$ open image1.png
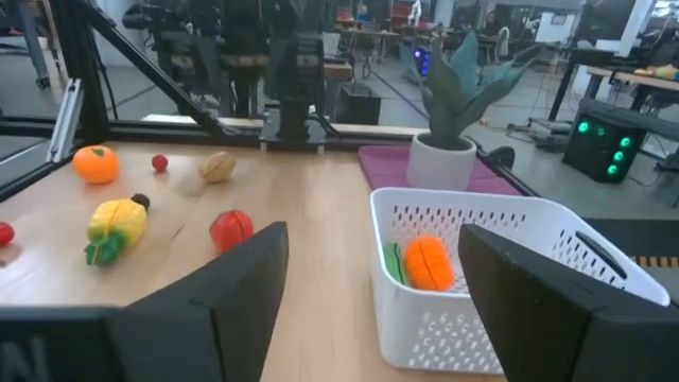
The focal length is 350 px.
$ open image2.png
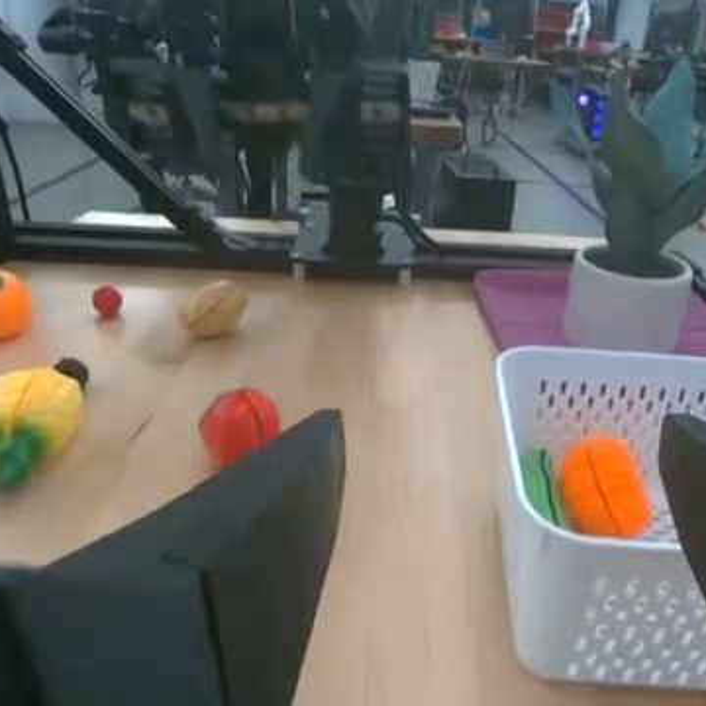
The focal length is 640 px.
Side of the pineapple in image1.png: left.
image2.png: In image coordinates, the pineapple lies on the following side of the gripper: left.
